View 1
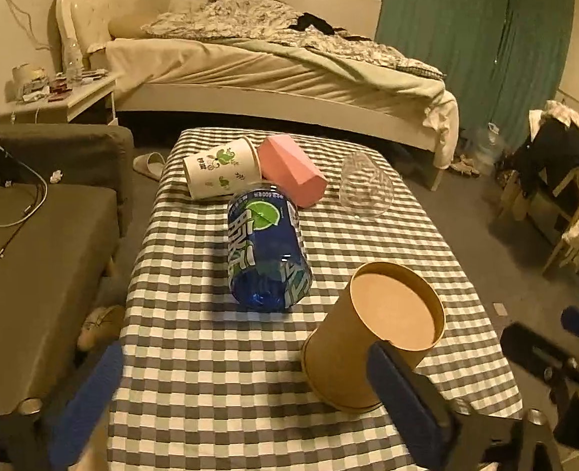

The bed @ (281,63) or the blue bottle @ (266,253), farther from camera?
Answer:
The bed
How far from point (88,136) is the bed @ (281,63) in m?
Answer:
0.960 m
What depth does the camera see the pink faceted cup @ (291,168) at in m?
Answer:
0.376 m
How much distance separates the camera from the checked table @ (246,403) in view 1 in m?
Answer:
0.197 m
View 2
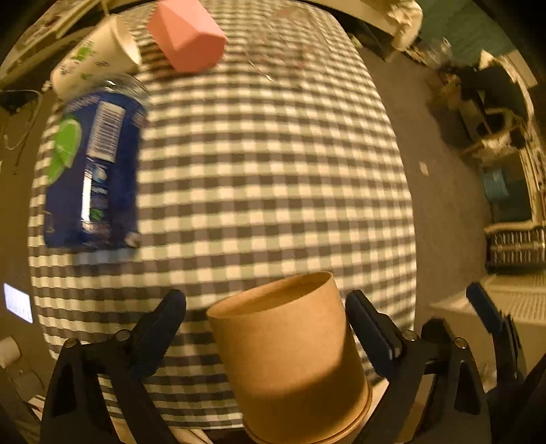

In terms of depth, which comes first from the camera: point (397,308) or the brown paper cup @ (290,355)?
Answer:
The brown paper cup @ (290,355)
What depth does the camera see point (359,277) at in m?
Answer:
0.166 m
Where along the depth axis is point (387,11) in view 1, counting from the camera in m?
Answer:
2.325 m
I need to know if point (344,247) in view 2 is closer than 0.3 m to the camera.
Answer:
Yes
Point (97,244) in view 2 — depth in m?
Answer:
0.079 m
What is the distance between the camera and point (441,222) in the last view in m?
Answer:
0.890 m
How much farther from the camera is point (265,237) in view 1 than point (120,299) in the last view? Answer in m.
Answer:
0.118 m
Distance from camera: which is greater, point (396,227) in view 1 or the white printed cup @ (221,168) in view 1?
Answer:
Point (396,227) in view 1
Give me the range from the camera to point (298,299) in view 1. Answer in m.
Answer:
0.263 m
